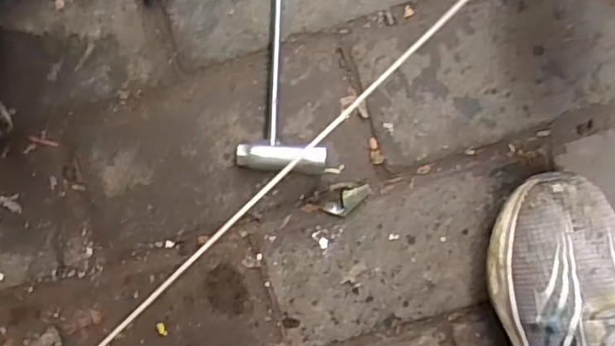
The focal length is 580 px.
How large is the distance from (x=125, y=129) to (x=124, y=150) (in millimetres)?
18

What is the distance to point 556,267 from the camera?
431mm

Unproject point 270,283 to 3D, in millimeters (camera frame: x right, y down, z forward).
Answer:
(-32, 94, 499)

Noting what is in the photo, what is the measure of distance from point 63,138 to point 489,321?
389 millimetres

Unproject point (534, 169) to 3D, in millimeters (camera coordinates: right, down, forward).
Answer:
(182, -3, 486)

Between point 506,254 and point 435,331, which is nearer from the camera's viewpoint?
point 506,254

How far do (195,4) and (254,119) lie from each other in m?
0.10

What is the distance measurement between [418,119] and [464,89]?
0.04 m

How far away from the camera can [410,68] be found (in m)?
0.47

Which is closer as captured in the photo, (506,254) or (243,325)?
(506,254)

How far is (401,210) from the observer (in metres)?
0.49

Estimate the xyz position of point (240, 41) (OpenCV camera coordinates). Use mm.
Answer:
(-54, -107, 466)

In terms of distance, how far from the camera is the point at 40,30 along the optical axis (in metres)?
0.46

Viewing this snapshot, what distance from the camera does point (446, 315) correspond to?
0.51 m

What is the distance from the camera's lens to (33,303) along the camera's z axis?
503mm

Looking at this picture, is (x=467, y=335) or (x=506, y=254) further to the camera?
(x=467, y=335)

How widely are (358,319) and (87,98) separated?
0.967ft

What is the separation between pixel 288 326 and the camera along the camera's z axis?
506mm

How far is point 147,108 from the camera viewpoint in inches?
18.64

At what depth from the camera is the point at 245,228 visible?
0.49 metres

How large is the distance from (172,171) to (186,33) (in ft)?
0.38
